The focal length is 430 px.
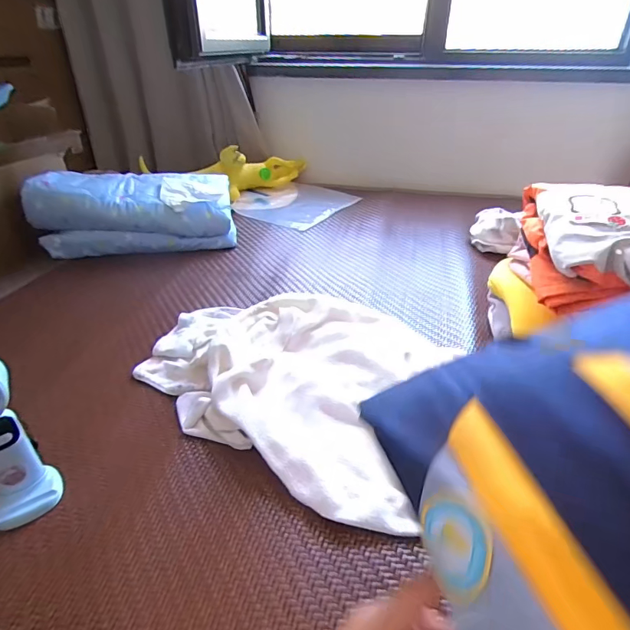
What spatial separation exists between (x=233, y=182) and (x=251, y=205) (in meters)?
0.107

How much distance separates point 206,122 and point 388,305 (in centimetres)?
93.5

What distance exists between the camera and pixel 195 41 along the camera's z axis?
0.911m

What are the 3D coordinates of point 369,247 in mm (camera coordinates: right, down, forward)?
(129, -160, 1004)

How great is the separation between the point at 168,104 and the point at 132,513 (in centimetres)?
132.5

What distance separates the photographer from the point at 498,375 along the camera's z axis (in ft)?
0.857

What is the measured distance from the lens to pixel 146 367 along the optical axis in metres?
0.623

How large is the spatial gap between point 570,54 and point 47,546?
63.88 inches

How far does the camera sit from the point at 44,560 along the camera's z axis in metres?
0.408

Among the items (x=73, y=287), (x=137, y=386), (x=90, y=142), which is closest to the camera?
(x=137, y=386)

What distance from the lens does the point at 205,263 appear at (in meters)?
0.931

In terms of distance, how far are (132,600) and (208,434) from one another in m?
0.181

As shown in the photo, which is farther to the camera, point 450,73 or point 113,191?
point 450,73

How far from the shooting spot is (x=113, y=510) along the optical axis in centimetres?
44.0

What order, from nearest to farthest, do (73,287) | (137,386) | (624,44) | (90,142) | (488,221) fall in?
(137,386) → (73,287) → (488,221) → (624,44) → (90,142)

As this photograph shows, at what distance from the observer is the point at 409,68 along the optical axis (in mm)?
1300

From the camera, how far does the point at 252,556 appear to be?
1.339 ft

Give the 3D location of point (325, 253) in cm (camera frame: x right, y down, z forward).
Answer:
(2.4, -14.2, 98.5)

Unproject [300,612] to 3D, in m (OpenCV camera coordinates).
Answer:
(-0.012, 0.258, 0.369)

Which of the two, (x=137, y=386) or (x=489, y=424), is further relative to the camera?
(x=137, y=386)

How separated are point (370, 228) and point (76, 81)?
1002 millimetres

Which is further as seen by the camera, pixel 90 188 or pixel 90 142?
pixel 90 142

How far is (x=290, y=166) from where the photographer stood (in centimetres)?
132.9
